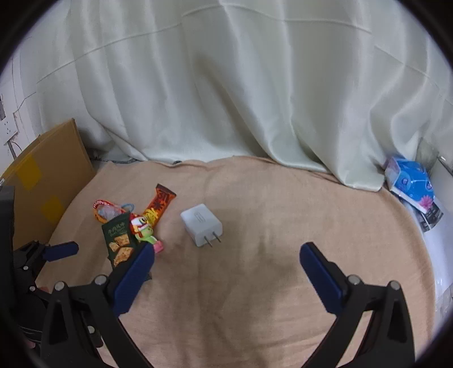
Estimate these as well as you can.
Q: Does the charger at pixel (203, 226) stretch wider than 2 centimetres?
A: yes
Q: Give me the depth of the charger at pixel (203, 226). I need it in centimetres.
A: 20.6 centimetres
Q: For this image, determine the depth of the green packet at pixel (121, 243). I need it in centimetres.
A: 17.8 centimetres
